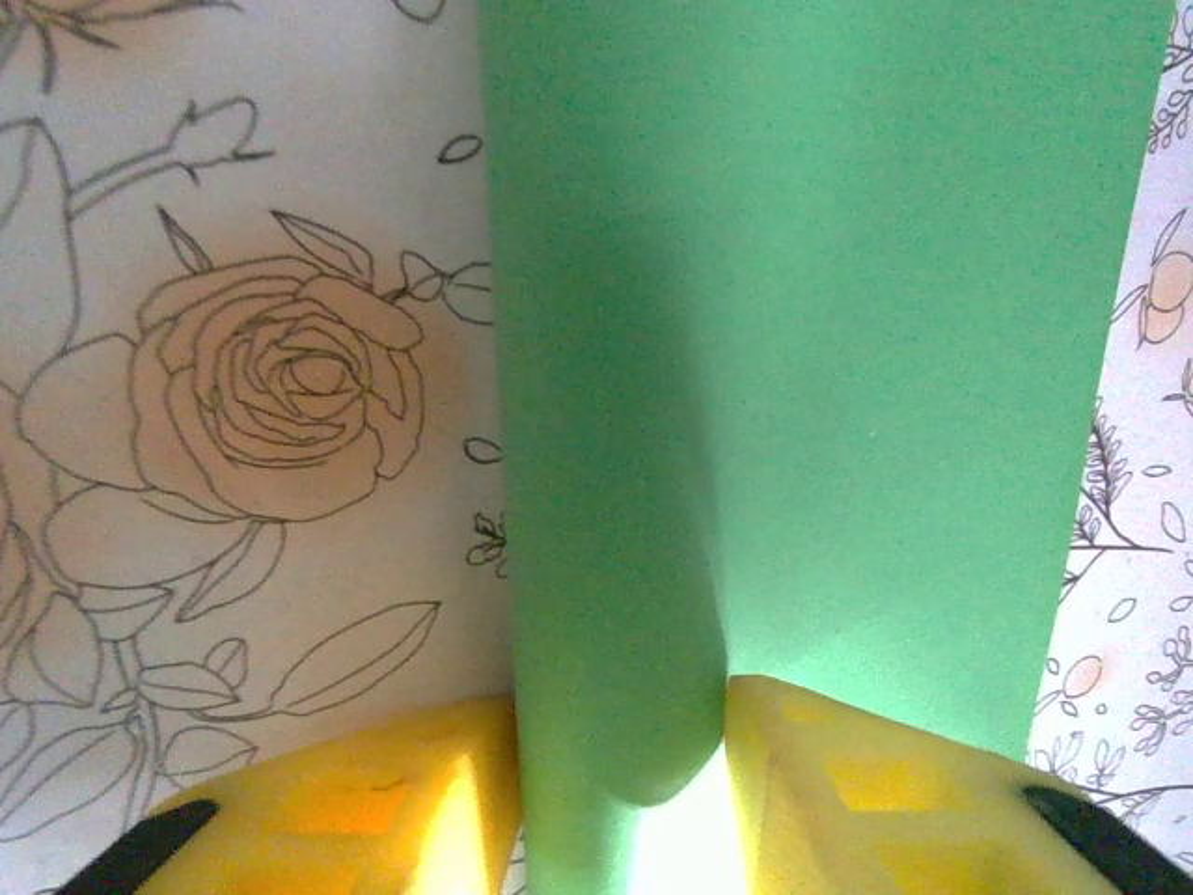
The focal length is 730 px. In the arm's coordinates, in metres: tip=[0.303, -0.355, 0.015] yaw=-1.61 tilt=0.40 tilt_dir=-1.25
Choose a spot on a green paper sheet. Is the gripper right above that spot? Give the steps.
Green paper sheet: at (809, 237)
Spot straight below the gripper: (616, 714)
Gap right in the image ≈ 0.023 m
Gap up in the image ≈ 0.059 m
Image right, in the arm's axes = (cos(yaw), sin(yaw)) = (cos(-1.61), sin(-1.61)) = (-0.039, -0.999)
Image up, in the arm's axes = (-sin(yaw), cos(yaw)) = (0.999, -0.039)
Move = gap right · image right + gap up · image up = 0.023 · (-0.039, -0.999) + 0.059 · (0.999, -0.039) = (0.058, -0.025) m
Goal = tip + move = (0.303, -0.355) + (0.058, -0.025) = (0.361, -0.380) m
Distance to move = √(0.058² + (-0.025)²) = 0.063 m
Lined up (within 0.02 m)? 0.063 ≥ 0.02, so no
